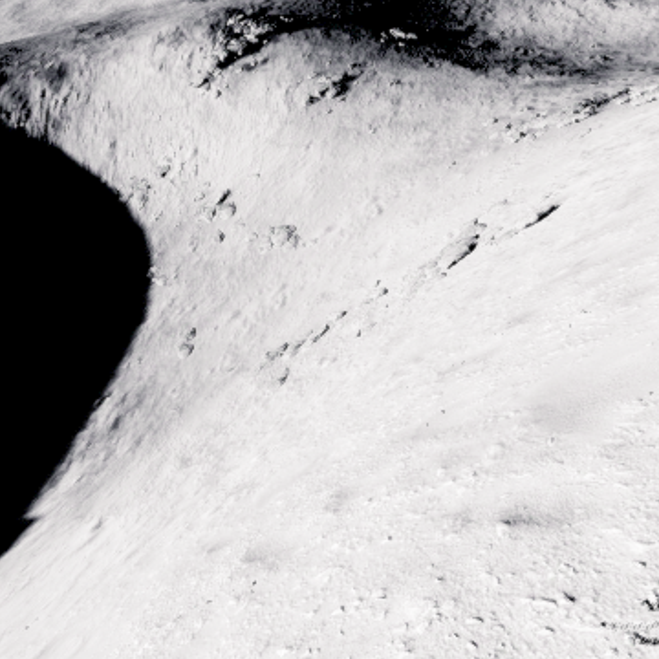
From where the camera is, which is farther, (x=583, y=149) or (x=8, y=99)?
(x=8, y=99)

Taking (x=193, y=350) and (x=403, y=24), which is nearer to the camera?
(x=193, y=350)

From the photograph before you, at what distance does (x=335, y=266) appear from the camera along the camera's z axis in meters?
32.2

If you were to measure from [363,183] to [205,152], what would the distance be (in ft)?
65.0

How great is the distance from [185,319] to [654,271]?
33209 millimetres

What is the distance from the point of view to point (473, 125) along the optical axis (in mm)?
38860

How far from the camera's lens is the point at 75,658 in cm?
718

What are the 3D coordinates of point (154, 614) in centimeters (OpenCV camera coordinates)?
(-210, 339, 679)

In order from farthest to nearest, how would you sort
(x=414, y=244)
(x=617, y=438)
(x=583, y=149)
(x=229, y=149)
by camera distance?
1. (x=229, y=149)
2. (x=414, y=244)
3. (x=583, y=149)
4. (x=617, y=438)

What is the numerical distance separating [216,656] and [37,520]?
20703 mm

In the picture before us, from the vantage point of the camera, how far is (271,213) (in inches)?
1733

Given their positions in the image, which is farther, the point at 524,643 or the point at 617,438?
the point at 617,438

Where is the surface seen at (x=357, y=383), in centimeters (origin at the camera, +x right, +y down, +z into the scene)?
(57, 121, 1351)

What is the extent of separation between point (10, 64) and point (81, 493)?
65469 millimetres

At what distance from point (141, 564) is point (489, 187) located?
74.3 feet

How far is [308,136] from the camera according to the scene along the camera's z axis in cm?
4869

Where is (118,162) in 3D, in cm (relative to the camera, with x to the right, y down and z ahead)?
(-2116, -1676, 5585)

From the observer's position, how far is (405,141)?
41.8 metres

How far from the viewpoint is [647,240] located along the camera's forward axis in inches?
323

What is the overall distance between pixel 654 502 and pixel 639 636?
0.89m

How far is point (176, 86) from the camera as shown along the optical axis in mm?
57351

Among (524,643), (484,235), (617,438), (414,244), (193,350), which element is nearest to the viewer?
(524,643)

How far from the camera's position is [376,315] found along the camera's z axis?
21.5 m
